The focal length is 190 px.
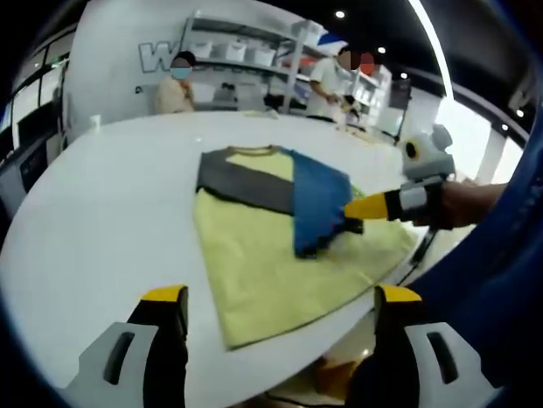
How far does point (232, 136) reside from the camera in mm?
606

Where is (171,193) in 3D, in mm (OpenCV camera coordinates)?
(-168, -18, 283)

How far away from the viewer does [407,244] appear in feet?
0.89

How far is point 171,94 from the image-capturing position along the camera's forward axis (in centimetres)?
112.3

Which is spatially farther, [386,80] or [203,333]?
[386,80]

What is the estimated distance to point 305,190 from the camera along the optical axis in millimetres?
353

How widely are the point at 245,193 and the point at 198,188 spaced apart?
78 millimetres

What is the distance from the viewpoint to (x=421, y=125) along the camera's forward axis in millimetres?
3523

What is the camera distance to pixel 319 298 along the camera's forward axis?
0.17 m

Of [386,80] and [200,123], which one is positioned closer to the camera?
[200,123]

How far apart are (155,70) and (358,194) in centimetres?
279.5

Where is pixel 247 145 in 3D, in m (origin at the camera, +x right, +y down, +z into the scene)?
(-0.071, -0.173, 0.537)

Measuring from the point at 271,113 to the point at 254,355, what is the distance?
1.19 metres

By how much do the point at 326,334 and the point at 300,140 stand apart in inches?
26.70

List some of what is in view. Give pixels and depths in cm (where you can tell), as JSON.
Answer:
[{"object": "shirt", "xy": [257, 176], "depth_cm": 36.8}, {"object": "blue sleeve", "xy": [316, 202], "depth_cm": 32.2}, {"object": "yellow-green template", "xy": [274, 268], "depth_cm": 20.1}, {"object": "white table", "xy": [108, 198]}]

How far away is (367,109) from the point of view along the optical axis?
148.04 inches

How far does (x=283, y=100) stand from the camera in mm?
2359

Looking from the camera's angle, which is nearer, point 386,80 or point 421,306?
point 421,306
